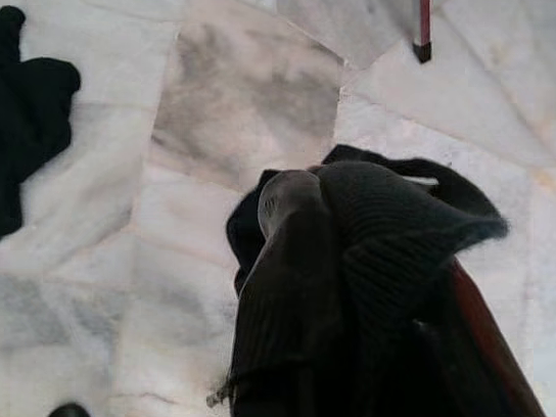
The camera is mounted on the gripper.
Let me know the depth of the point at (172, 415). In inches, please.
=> Roughly 24.6 inches.
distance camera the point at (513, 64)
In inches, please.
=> Estimated at 28.8 inches.
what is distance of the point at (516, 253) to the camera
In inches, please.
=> Estimated at 26.2 inches.
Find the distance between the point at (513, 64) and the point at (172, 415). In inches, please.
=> ~32.0 inches
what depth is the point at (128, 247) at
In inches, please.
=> About 26.6 inches from the camera.
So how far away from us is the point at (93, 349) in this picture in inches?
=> Around 25.5 inches.
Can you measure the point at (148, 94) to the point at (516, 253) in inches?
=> Roughly 26.6 inches in a straight line.
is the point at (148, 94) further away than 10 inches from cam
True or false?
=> True
